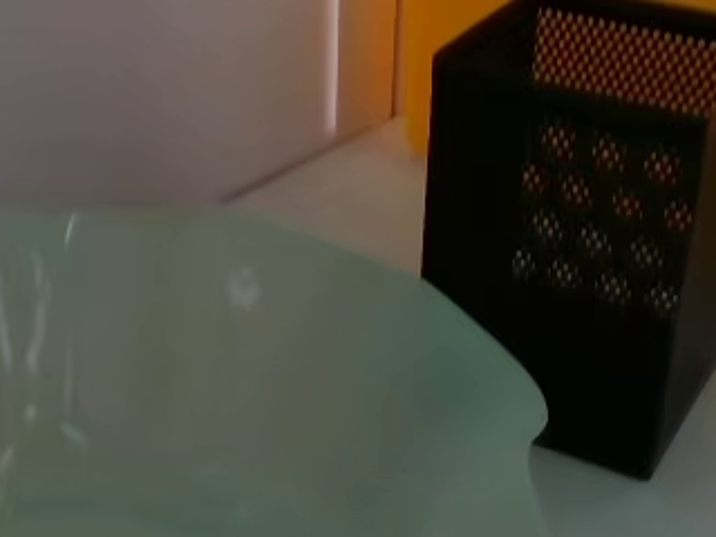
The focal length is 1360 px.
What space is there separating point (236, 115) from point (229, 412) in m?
0.16

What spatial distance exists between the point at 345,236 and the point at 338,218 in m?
0.01

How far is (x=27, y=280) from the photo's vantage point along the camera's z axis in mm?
365

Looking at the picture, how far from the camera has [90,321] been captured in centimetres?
36.6

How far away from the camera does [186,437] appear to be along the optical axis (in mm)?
360

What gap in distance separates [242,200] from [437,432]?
0.645 feet

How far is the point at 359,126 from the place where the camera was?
556 millimetres

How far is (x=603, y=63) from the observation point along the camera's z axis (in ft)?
1.28

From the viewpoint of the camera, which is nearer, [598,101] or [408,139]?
[598,101]

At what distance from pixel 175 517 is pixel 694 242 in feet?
0.47

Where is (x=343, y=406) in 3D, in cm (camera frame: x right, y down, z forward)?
(-0.4, 3.5, 34.3)

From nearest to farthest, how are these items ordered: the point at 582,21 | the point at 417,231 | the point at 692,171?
the point at 692,171
the point at 582,21
the point at 417,231

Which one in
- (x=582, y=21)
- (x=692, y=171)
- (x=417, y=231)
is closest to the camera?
(x=692, y=171)

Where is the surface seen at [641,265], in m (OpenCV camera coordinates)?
(0.069, -0.001, 0.335)

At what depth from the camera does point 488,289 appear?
0.36 meters

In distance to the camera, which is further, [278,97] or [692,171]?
[278,97]

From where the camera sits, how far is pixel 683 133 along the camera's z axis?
312 mm

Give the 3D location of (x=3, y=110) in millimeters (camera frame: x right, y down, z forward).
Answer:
(-104, -46, 401)

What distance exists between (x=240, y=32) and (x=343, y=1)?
5.8 cm

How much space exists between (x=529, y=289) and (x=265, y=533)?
0.302ft

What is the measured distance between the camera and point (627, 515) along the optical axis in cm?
35.3

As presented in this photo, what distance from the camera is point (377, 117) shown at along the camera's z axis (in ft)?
1.85
